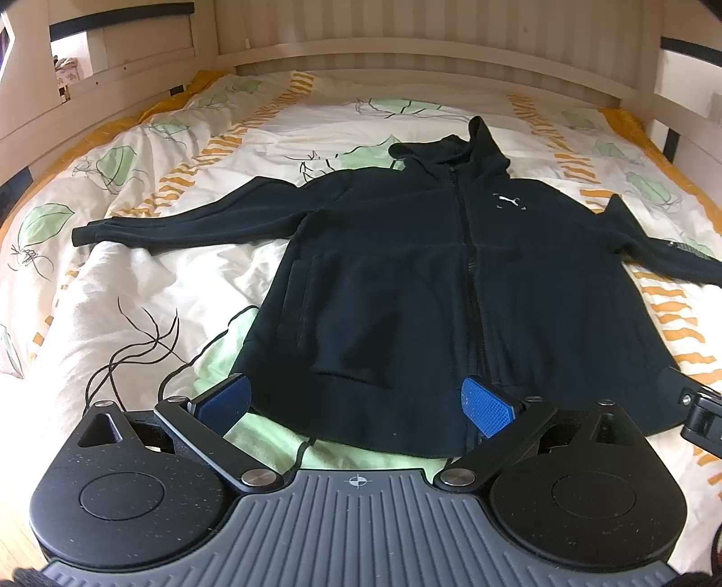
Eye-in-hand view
Camera-to-quilt @ [149, 271] range? In mm, please. 351mm.
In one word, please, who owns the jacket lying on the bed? Unknown
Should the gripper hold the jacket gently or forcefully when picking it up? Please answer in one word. Gently
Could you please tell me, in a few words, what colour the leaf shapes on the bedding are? Pale green
